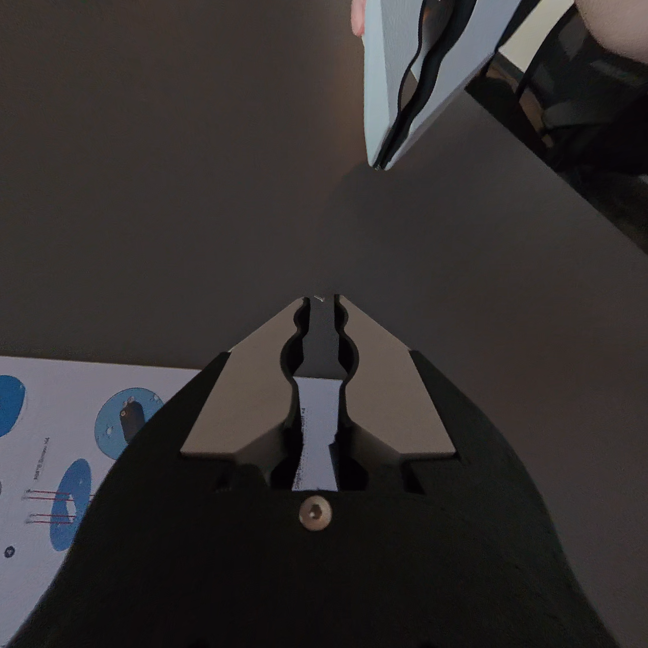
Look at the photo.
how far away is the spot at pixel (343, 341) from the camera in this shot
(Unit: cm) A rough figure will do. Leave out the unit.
10

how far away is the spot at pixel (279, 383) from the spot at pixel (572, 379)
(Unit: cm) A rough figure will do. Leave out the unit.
19

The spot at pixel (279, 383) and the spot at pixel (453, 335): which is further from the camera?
spot at pixel (453, 335)

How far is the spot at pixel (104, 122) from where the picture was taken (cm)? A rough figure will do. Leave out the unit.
21

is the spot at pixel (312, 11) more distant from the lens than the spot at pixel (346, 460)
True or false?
true

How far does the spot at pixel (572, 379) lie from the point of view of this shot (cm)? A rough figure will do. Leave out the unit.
17

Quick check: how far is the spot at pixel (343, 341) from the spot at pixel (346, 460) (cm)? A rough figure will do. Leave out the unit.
9

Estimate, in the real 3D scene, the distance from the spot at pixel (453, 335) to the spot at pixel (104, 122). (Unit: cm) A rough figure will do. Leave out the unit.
30

